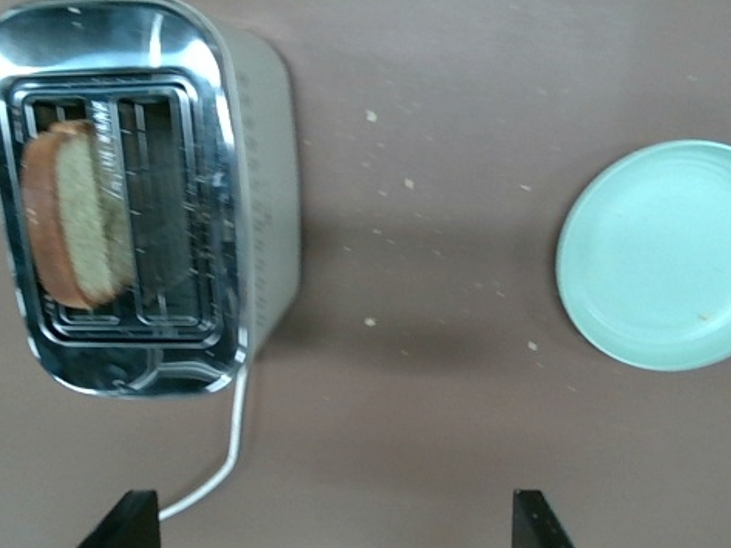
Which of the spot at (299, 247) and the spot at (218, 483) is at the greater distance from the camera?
That would be the spot at (218, 483).
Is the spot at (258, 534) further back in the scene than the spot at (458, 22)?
Yes
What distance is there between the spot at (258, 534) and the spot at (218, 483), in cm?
7.3 centimeters
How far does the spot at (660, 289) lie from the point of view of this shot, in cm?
Maybe 52.0 centimeters.
